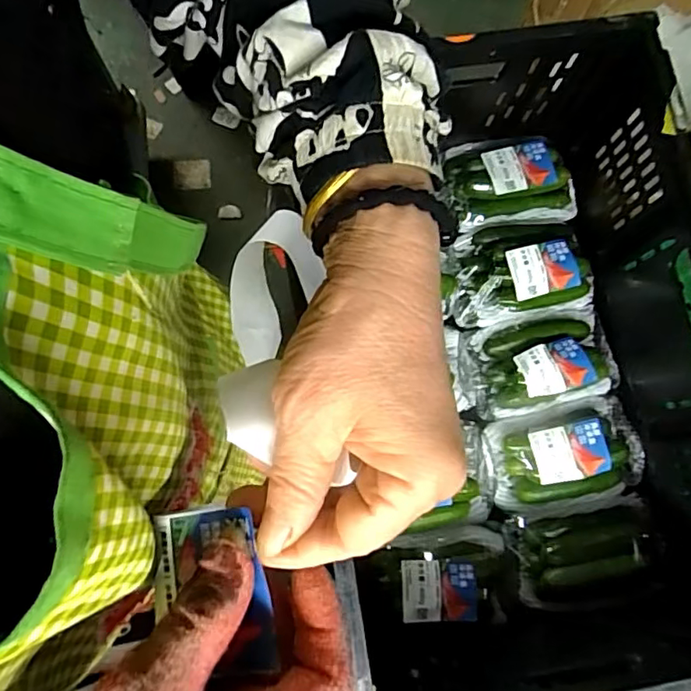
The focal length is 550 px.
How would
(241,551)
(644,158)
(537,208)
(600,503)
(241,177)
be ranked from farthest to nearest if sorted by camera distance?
(241,177), (537,208), (600,503), (644,158), (241,551)

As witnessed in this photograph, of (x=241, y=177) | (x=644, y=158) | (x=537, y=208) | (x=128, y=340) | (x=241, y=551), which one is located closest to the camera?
(x=128, y=340)

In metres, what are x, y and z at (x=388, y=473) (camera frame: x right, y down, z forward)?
(0.015, 0.043, 0.187)

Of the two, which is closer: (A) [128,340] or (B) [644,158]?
(A) [128,340]

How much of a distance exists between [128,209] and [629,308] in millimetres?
659

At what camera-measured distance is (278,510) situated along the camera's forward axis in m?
0.202

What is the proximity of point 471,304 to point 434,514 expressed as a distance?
0.815 feet

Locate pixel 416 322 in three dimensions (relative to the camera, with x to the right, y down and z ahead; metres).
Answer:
(0.025, -0.008, 0.191)

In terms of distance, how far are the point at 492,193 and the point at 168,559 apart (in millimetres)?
577

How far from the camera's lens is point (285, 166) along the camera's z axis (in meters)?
0.238

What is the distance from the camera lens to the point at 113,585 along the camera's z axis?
18.4cm

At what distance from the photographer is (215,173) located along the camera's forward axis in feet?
4.361

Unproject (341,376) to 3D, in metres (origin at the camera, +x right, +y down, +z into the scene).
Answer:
(-0.001, 0.010, 0.185)

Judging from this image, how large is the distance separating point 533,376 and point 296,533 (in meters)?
0.480

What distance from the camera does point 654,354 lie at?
0.662 metres

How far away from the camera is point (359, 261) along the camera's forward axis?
0.637ft

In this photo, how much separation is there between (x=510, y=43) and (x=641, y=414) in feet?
1.407

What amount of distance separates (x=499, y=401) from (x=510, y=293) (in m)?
0.128

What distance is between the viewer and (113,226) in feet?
0.527

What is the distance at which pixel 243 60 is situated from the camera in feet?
0.728

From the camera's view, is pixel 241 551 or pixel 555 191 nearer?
pixel 241 551

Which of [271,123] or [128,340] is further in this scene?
[271,123]

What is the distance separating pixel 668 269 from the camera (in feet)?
1.815
